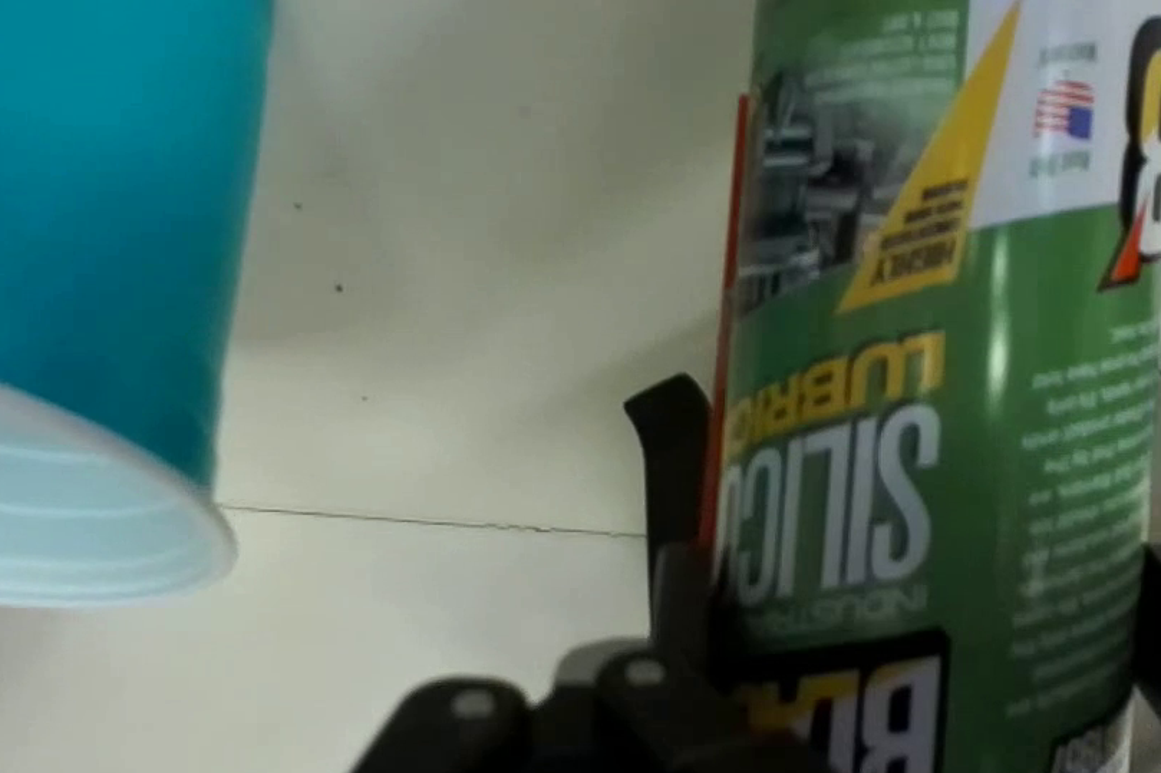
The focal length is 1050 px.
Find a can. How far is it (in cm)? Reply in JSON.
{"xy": [946, 439], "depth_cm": 12.8}
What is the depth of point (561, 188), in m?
0.257
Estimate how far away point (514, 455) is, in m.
0.393
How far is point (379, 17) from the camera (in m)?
0.211
